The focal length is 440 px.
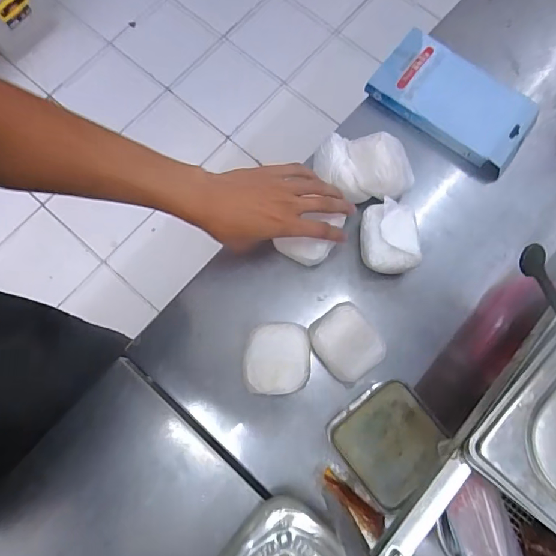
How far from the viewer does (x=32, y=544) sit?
484 millimetres

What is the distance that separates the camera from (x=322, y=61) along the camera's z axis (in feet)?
5.335

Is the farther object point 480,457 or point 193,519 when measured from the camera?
point 193,519

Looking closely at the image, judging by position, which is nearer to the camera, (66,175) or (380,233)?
(66,175)

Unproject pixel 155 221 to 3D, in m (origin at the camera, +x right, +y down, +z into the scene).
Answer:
(-0.406, -0.188, 1.443)

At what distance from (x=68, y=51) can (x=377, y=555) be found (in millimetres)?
1948

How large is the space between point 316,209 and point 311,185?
2.6 cm

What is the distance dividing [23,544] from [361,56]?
5.559 feet

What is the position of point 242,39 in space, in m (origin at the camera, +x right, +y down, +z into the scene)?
(-0.132, -0.893, 1.636)

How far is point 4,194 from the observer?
4.455 ft

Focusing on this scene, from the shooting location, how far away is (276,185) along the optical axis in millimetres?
463

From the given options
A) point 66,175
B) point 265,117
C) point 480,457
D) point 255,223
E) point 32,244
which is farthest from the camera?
point 265,117

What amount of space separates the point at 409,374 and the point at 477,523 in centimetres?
16.5

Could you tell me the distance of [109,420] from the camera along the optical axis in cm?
51.1

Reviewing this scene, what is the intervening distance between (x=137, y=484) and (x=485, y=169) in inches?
22.61

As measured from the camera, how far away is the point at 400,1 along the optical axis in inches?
60.97

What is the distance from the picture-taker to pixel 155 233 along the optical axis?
4.773 ft

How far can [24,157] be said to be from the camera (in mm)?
358

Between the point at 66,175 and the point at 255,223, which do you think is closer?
the point at 66,175

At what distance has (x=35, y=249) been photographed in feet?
4.543

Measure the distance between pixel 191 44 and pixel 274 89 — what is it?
360mm

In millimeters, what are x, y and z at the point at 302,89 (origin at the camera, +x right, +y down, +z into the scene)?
(92, -695, 1612)

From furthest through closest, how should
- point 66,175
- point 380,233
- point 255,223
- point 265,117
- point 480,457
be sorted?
point 265,117 → point 380,233 → point 255,223 → point 66,175 → point 480,457
